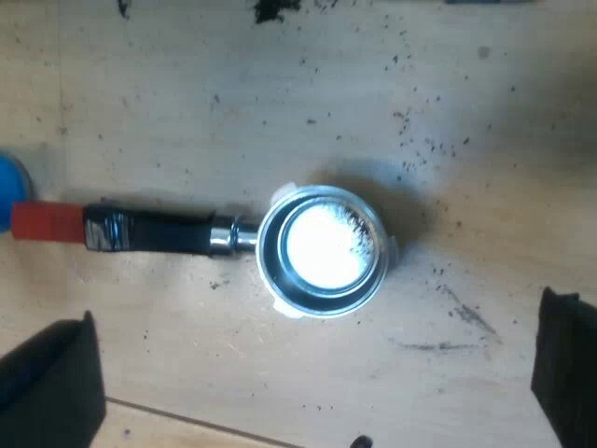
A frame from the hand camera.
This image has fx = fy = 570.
From the lens, the surface at (568, 29) is about 10 inches away.
From the viewpoint of this photo, the surface at (87, 208) is 12 inches away.
Taking depth into account, the surface at (87, 208) and the surface at (465, 295) are 8 inches apart.
From the viewpoint of this photo, the surface at (187, 280) is 13 inches away.
The depth of the surface at (300, 360) is 12 inches.
Comparing the surface at (465, 295) and the surface at (553, 361), the more distant object is the surface at (465, 295).
The picture puts the surface at (127, 74) at a depth of 12 inches.
